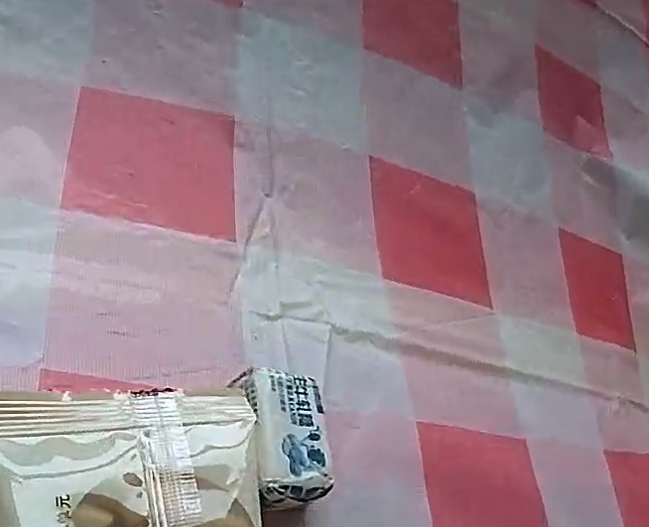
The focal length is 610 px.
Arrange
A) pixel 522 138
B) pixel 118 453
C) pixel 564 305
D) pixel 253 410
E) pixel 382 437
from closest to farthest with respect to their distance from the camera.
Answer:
pixel 118 453
pixel 253 410
pixel 382 437
pixel 564 305
pixel 522 138

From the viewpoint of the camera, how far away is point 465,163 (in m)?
0.273

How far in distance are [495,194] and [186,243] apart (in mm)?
156

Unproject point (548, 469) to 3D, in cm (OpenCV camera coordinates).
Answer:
(8.6, 7.0, 20.9)

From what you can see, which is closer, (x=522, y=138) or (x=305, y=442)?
(x=305, y=442)

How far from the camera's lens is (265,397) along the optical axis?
0.474 feet

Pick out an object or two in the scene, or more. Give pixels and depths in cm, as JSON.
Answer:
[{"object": "small blue-and-white wrapped candy", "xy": [291, 444], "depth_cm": 14.0}, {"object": "red-and-white plastic tablecloth", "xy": [147, 156], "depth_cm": 19.3}]

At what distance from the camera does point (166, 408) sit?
123 mm

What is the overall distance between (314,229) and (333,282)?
0.021 m

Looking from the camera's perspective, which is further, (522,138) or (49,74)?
(522,138)

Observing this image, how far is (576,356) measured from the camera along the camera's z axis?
0.259 m

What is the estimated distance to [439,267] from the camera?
0.237 metres

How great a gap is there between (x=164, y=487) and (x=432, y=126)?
0.206 m

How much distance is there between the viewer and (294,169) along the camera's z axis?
222 mm

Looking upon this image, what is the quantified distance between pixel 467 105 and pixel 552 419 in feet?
0.483

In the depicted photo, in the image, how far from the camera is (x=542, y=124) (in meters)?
0.312

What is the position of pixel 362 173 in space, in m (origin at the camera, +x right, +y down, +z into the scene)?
(0.016, -0.035, 0.239)

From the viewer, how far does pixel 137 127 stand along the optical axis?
0.649 feet
